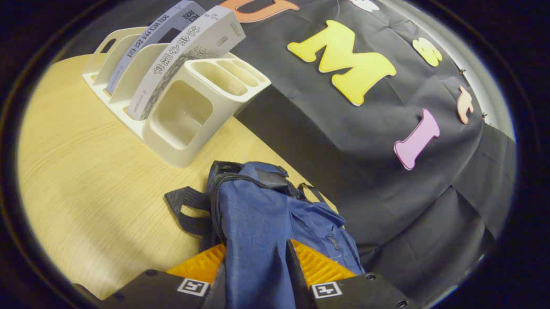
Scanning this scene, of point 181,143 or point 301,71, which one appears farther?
point 301,71

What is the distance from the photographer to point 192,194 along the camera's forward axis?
0.197m

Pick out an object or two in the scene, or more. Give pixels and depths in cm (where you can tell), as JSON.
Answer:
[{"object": "bag", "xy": [264, 248]}, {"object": "black strap", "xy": [186, 209], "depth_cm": 18.3}, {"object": "table", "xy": [87, 186]}]

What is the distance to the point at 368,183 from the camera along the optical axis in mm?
650

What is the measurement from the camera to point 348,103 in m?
0.580

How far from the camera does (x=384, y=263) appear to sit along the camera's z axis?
0.559 meters

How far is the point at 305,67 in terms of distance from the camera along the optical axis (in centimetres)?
56.4

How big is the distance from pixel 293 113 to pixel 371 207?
0.580 metres

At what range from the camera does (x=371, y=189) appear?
0.654 m

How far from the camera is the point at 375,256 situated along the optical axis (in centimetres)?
64.8

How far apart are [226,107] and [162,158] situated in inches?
5.16

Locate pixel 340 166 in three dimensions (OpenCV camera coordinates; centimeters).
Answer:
(26.2, 4.7, 64.9)

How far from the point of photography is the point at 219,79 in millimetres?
264

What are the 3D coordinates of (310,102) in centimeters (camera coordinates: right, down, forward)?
(12.9, -22.0, 59.3)

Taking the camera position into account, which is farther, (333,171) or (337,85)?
(333,171)

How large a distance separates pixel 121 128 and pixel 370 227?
3.268 ft

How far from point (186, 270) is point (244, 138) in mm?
485

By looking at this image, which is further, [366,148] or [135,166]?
[366,148]
